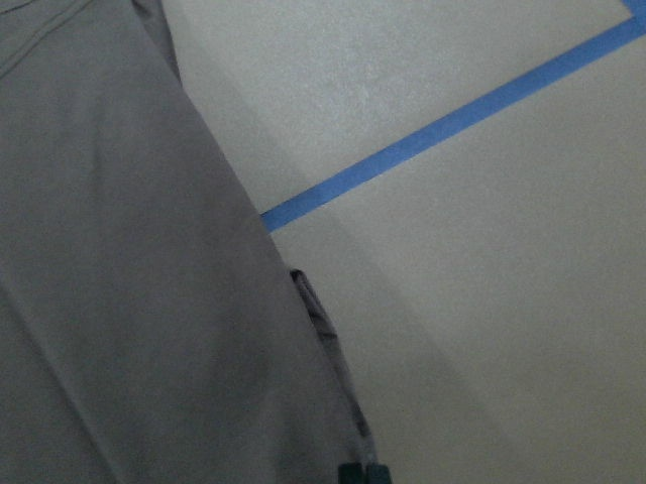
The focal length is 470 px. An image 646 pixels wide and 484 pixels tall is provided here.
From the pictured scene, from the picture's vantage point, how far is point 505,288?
189 millimetres

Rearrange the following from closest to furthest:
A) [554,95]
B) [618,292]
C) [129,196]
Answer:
[618,292]
[554,95]
[129,196]

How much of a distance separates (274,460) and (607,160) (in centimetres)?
18.5

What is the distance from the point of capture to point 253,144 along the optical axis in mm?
224

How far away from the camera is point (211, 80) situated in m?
0.237

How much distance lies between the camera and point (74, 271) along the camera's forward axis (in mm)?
224

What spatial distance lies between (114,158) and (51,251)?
5.4cm

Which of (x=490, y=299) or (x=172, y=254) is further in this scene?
(x=172, y=254)

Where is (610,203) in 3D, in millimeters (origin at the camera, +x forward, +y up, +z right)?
(190, 15, 116)

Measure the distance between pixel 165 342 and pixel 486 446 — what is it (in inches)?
5.54

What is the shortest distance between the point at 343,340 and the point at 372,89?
0.385 ft

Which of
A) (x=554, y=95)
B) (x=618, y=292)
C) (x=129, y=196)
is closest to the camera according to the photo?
(x=618, y=292)

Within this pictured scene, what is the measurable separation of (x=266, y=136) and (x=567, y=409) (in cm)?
17.2

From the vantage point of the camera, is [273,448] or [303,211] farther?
[303,211]

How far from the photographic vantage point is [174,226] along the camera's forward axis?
220mm

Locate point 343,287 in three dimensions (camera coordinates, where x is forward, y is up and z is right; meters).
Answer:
(0.201, -0.020, 0.008)

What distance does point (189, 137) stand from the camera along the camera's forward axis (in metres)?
0.229

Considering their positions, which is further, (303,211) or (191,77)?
(191,77)

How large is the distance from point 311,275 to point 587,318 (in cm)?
11.2

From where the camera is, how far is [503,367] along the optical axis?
18.3cm

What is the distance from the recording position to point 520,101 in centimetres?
20.6

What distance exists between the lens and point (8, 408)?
21.4cm

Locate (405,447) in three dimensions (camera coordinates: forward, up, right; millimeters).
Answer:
(182, -81, 32)
